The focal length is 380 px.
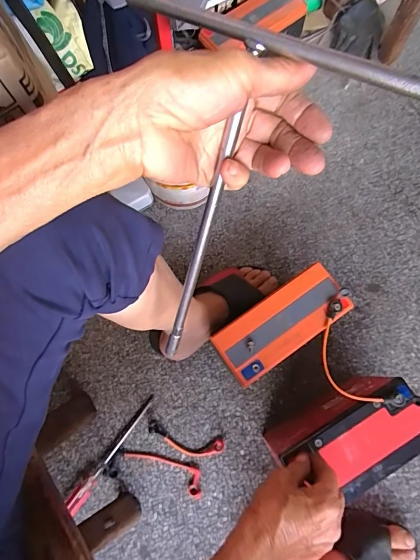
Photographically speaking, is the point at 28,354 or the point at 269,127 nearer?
the point at 269,127

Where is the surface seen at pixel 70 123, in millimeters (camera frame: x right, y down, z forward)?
(-70, -79, 181)

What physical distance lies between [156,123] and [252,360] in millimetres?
360

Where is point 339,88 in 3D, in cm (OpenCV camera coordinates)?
(27.4, -40.7, 78.5)

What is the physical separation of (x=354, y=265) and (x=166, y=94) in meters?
0.590

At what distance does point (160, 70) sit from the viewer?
0.567 ft

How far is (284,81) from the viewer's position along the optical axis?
8.09 inches

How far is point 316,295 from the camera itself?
0.507 meters

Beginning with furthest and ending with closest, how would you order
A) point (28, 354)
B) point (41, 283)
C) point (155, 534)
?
1. point (155, 534)
2. point (28, 354)
3. point (41, 283)

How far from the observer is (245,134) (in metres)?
0.246

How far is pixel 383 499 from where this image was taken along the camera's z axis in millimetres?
608

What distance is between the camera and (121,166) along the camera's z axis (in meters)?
0.192

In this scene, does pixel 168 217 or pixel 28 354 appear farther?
pixel 168 217

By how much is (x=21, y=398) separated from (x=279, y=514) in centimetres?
25.0

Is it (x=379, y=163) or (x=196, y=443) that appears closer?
(x=196, y=443)

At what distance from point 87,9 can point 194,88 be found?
1.379 feet

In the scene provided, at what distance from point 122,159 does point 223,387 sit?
516mm

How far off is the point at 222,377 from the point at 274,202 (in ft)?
1.101

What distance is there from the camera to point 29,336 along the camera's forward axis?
25.7cm

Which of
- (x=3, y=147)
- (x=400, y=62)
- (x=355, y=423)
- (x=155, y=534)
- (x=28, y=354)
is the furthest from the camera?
(x=400, y=62)

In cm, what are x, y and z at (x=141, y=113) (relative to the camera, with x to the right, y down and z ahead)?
(-3.4, -8.4, 18.1)

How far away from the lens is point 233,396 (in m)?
0.638

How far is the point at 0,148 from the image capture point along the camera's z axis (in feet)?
0.615
